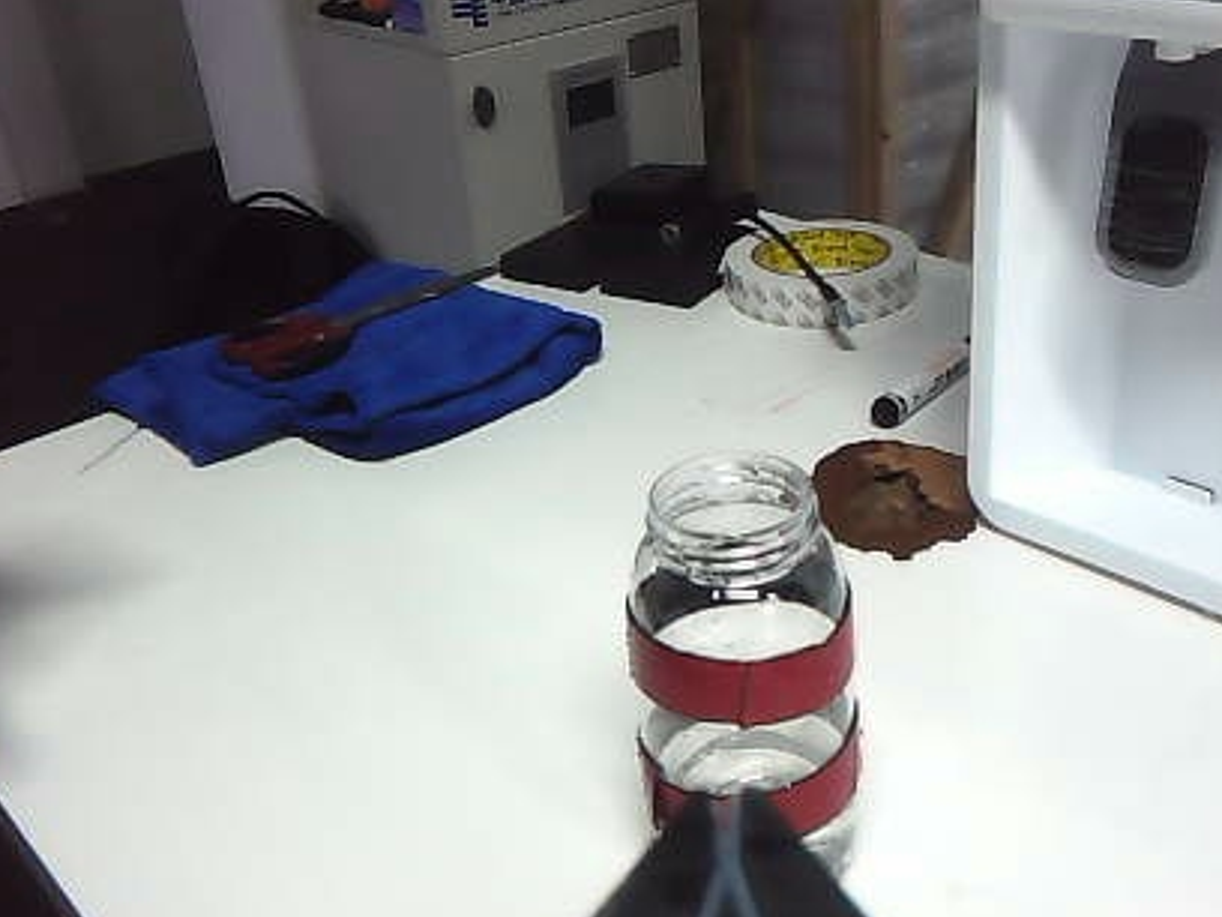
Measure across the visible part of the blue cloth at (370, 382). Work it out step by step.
Physical size ~ 24.3 cm
Endpoints: (149, 426), (599, 338)
Size in pixels = sqrt((599 - 149)**2 + (426 - 338)**2) = 459 px
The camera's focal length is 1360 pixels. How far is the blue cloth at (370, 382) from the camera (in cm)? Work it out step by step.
Depth = focal length * physical size / size in pixels = 1360 * 24.3 / 459 = 72.0 cm
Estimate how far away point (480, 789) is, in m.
0.46
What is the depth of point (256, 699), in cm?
51.7
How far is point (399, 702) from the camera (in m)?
0.51
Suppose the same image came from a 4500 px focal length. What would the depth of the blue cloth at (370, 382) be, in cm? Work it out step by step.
Depth = focal length * physical size / size in pixels = 4500 * 24.3 / 459 = 238.2 cm
